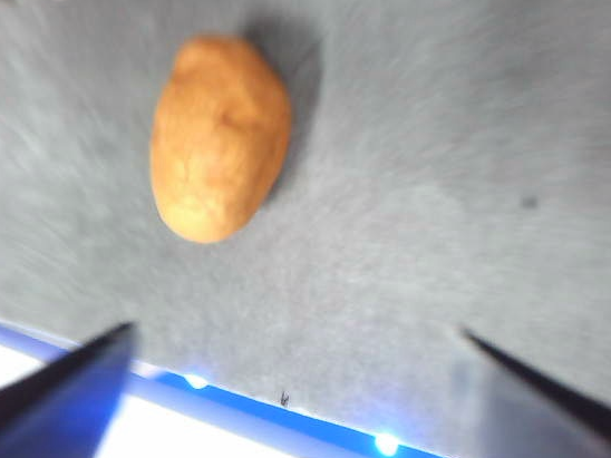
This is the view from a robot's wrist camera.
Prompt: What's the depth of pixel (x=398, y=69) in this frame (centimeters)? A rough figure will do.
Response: 23cm

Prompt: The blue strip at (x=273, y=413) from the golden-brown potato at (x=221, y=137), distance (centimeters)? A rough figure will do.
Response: 16cm

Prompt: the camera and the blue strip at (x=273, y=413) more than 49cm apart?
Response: no

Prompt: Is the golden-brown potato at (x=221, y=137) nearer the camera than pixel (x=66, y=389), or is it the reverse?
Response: pixel (x=66, y=389)

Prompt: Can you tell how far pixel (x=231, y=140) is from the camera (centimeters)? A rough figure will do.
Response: 21cm

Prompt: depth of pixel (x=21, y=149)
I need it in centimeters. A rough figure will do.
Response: 33cm

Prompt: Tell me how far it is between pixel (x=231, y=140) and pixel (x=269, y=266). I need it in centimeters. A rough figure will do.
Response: 8cm

